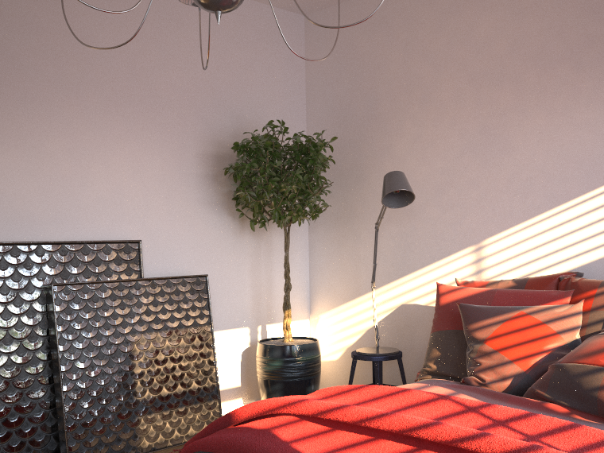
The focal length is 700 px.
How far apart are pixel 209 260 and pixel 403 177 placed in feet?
4.93

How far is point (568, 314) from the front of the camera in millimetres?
3321

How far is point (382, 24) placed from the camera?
4.87m

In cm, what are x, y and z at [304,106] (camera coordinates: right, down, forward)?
(2, -91, 540)

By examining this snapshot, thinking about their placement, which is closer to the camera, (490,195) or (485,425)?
(485,425)

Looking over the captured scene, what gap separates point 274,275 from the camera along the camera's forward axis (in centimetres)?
515

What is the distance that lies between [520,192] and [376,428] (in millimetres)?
2260

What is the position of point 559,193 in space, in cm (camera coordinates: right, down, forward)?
(145, -19, 393)

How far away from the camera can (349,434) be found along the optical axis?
2.40 m

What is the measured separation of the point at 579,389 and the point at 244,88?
10.4ft

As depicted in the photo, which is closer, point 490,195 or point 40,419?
point 40,419

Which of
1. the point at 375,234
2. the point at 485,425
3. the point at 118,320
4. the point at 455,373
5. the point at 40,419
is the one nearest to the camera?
the point at 485,425

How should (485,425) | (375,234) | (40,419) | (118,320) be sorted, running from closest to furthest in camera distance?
(485,425) < (40,419) < (118,320) < (375,234)

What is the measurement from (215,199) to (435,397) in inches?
103

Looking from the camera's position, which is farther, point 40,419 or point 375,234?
point 375,234

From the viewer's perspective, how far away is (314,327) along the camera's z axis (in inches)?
211

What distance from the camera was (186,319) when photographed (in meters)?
4.38

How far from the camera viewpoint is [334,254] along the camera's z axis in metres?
5.20

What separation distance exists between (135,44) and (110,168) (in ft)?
2.58

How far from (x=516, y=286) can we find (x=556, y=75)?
47.6 inches

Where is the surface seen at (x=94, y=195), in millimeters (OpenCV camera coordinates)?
(-1211, -176, 4204)

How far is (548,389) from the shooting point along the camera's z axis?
2.87m

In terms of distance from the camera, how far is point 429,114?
4.58m
